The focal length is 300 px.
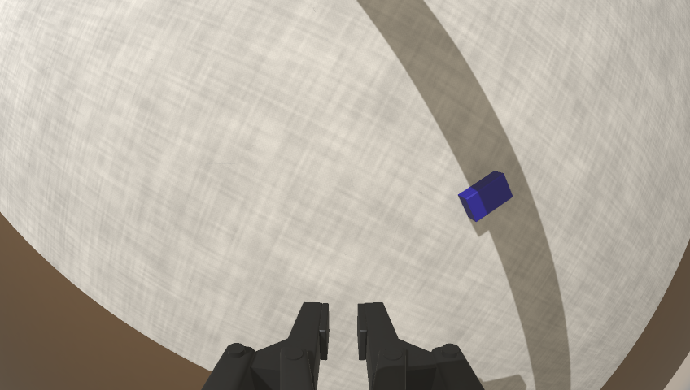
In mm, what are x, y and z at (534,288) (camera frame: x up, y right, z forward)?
(-94, 191, 251)

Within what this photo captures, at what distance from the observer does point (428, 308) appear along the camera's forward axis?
24.7 cm

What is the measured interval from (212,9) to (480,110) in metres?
0.227

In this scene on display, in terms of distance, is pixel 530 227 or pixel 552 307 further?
pixel 552 307

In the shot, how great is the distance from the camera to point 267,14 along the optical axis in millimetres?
193

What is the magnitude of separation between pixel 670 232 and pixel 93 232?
732 millimetres

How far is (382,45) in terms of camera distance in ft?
0.663

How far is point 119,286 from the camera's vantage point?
0.763 feet

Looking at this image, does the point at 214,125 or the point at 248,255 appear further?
the point at 248,255

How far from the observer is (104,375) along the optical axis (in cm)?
103.5

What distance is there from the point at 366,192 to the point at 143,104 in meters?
0.197

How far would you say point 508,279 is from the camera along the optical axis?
24.6 centimetres

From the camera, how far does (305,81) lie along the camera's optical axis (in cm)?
20.6

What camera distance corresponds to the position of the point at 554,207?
0.234 metres

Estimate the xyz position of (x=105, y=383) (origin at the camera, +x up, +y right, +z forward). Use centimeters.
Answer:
(-103.9, -132.1, 104.8)

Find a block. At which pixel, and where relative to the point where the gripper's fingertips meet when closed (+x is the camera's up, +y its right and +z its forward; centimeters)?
(486, 196), offset (4.2, 10.8, 11.2)

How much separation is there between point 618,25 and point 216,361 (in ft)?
1.865

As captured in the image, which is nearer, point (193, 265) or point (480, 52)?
point (480, 52)
